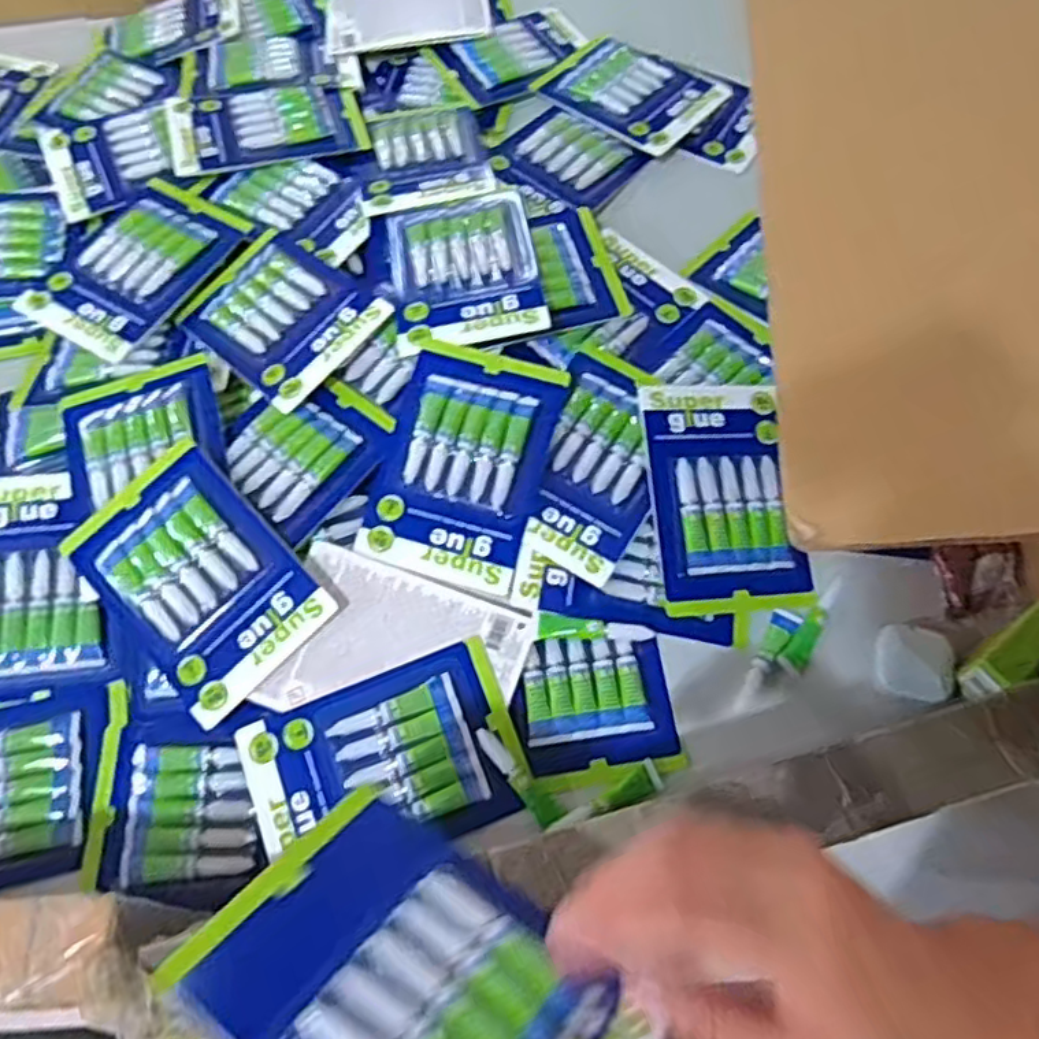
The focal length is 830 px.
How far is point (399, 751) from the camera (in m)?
0.523
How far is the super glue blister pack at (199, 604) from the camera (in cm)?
56.3
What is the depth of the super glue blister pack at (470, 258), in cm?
66.5
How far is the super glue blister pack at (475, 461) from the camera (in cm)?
59.9
